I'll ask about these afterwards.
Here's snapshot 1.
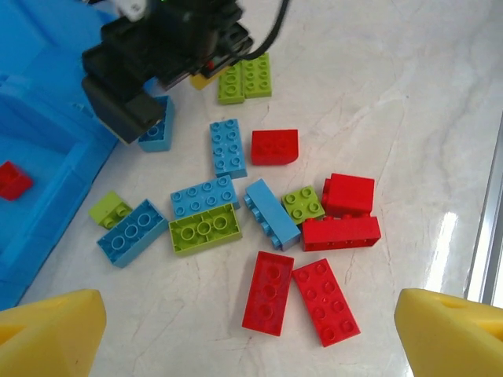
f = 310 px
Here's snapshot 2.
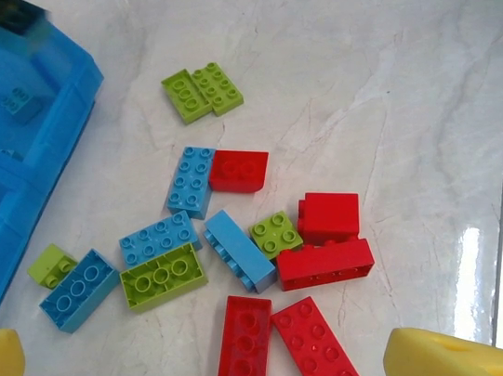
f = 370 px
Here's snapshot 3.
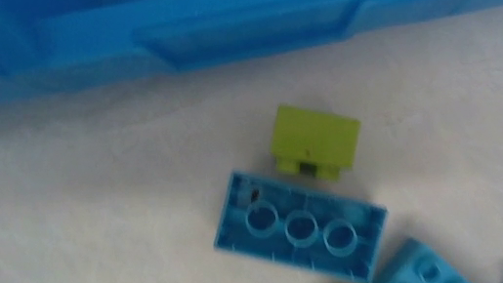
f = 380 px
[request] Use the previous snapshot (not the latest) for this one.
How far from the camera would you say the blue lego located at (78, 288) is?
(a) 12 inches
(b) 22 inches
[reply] (a) 12 inches
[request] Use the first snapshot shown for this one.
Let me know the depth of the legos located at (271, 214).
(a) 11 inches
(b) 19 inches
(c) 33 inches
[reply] (a) 11 inches
